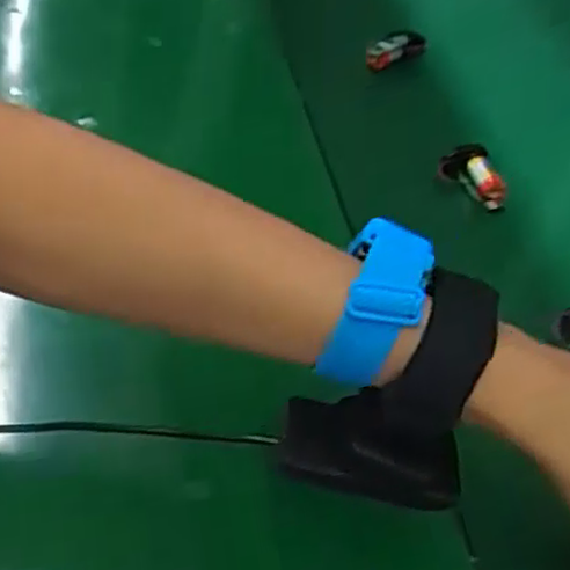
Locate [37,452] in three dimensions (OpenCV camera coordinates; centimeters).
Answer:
(-15.5, 10.5, 47.6)

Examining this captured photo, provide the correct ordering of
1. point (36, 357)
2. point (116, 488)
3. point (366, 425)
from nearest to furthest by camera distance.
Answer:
point (366, 425), point (36, 357), point (116, 488)

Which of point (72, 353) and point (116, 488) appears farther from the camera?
point (116, 488)

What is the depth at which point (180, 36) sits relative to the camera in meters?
0.713

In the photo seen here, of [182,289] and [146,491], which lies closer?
[182,289]

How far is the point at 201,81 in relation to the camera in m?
0.734

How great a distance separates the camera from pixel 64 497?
48.8 cm

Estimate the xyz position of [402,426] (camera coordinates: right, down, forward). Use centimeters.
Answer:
(4.2, 5.1, 28.6)

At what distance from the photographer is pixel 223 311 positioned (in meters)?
0.272

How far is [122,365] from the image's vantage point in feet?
1.437

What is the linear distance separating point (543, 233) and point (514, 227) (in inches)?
1.39

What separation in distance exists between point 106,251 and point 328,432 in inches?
4.34

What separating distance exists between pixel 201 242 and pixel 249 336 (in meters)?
0.038

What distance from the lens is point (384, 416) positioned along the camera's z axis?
0.957 ft

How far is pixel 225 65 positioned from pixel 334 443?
0.504 meters

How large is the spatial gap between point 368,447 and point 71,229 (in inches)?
5.19

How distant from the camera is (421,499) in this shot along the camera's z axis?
30.9cm

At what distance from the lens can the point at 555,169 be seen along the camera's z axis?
0.975 meters

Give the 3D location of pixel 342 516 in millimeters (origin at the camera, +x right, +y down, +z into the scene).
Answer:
(37, 150, 506)

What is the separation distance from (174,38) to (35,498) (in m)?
0.425

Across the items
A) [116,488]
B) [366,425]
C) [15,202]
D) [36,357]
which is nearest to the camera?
[15,202]

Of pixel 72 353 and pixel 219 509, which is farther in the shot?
pixel 219 509

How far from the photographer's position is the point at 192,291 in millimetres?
268
